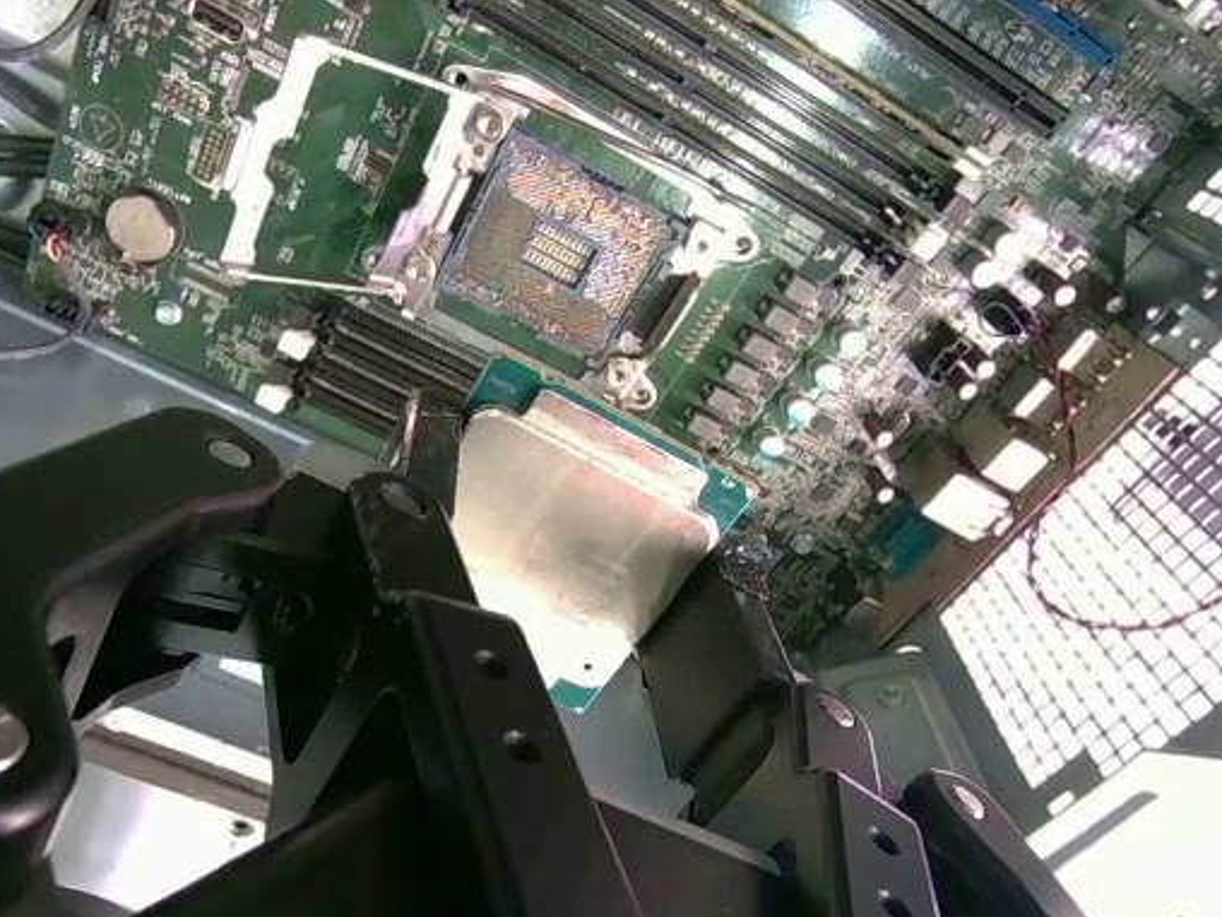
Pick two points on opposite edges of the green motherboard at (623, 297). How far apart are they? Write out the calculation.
Actual size ≈ 32.5 cm
Endpoints: (44, 297), (1107, 297)
Size in pixels = 1107 - 44 = 1063 px
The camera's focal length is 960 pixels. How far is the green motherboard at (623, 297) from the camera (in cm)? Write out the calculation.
Distance = focal length · actual size / size in pixels = 960 · 32.5 / 1063 = 29.4 cm
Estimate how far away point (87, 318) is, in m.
0.297
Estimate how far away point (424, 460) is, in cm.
13.0
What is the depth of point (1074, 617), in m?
0.264
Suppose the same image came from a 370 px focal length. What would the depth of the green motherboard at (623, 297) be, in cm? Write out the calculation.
Distance = focal length · actual size / size in pixels = 370 · 32.5 / 1063 = 11.3 cm
